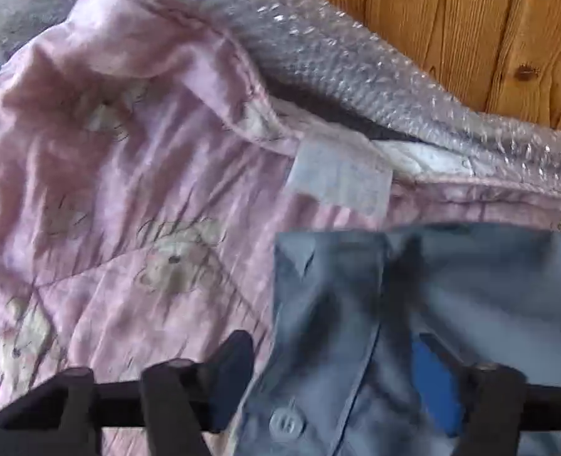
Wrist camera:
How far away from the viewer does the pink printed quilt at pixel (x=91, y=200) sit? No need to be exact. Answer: 28 cm
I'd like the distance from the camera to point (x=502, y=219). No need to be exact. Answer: 29 cm
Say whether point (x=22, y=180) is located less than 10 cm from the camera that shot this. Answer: no
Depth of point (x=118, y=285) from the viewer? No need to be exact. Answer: 29 cm
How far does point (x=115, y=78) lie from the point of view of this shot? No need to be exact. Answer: 26 cm
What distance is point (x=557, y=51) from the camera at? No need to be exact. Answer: 23 cm
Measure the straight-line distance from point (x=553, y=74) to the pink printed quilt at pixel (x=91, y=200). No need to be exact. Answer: 31 cm
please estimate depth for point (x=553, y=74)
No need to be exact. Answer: 24 cm
